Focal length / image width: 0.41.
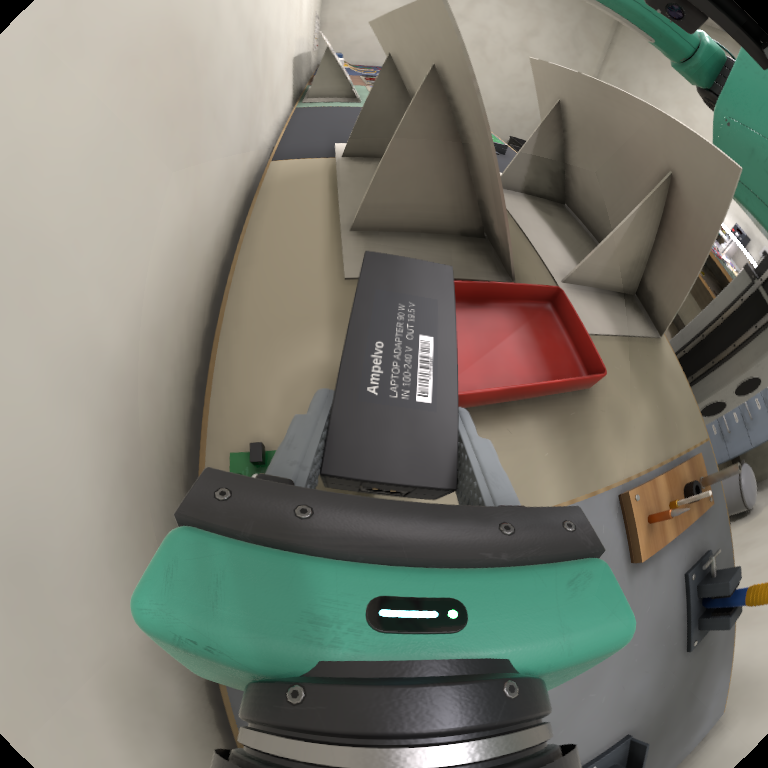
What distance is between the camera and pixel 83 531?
0.257ft

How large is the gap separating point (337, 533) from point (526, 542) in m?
0.046

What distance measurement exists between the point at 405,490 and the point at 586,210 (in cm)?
58.8

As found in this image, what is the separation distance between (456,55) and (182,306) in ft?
0.908

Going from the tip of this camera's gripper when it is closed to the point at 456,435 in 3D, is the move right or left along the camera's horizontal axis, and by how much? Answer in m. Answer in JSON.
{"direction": "right", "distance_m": 0.029}

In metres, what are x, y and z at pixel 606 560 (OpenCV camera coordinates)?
(0.193, 0.153, 0.192)

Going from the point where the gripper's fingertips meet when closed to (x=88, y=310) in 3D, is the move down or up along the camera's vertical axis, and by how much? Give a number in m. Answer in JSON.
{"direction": "up", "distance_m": 0.050}

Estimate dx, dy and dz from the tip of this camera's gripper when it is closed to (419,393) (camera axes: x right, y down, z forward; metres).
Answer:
(0.013, -0.012, -0.020)

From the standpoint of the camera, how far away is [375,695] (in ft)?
0.089

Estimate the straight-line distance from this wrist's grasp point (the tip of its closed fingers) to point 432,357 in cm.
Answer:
3.7

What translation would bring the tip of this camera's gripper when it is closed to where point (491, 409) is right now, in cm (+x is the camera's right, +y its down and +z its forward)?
(8.5, 0.5, 8.5)

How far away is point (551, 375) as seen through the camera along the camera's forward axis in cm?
26.9

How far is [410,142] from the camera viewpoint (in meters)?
0.242

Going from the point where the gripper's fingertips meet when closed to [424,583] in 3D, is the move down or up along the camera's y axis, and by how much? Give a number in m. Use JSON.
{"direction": "down", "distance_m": 0.023}

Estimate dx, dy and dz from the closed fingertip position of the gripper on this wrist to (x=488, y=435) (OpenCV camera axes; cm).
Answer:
(7.9, 2.5, 7.3)

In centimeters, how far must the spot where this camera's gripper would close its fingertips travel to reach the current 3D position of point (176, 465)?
15.7

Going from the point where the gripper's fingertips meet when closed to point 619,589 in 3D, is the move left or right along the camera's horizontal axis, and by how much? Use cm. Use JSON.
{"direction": "right", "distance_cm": 5.3}

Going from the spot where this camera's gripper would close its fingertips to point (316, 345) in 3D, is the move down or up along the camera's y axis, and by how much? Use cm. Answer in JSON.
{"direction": "up", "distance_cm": 4.8}

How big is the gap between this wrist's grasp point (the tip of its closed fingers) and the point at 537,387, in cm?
14.1

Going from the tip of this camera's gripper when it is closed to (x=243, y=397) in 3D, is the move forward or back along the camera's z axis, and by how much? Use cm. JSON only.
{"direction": "forward", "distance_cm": 6.3}
